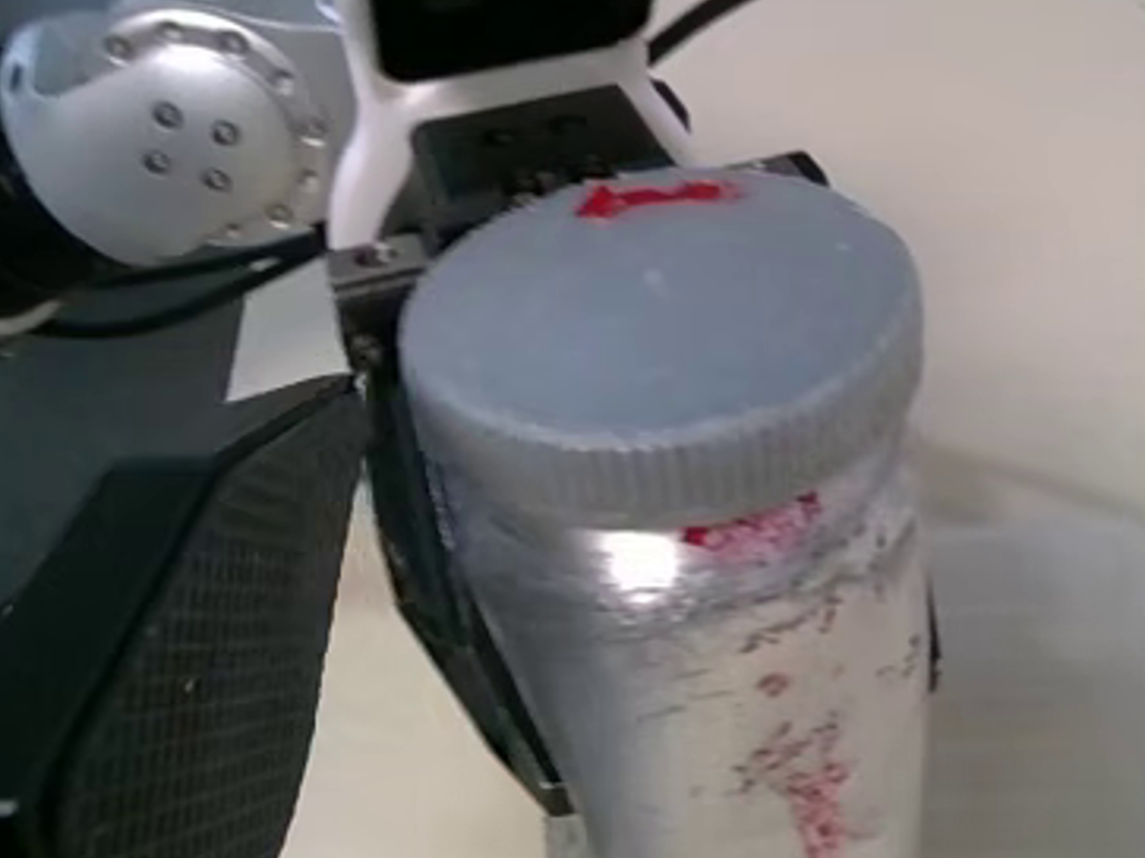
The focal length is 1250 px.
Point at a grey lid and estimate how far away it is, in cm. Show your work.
Position in the image: (626, 361)
Endpoints: (402, 348), (919, 348)
Apparent span = 919 - 402 = 517 px
Physical span ≈ 4.7 cm
Distance from the camera = focal length × physical span / apparent span = 1250 × 4.7 / 517 = 11.4 cm
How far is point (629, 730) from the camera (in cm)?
11.9
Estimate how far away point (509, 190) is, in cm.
18.5
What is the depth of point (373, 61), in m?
0.180
